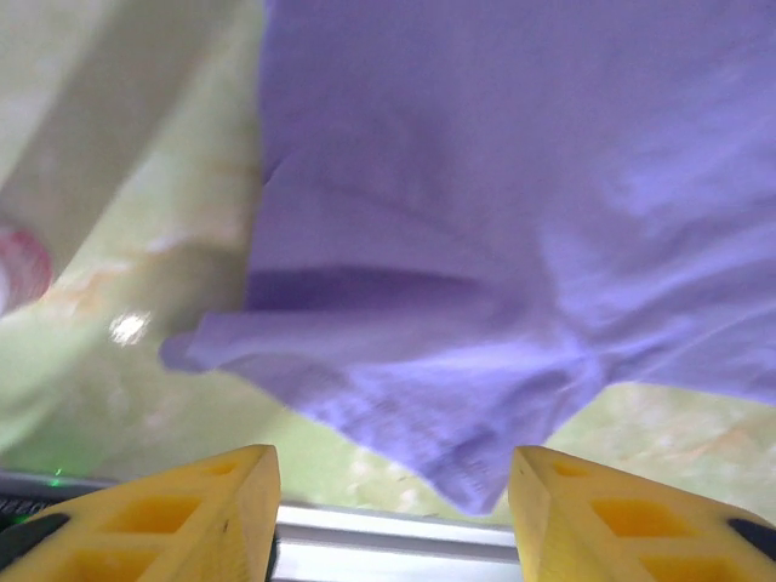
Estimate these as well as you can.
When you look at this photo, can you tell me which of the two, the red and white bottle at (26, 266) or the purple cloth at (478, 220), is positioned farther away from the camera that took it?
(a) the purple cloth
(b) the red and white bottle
(a)
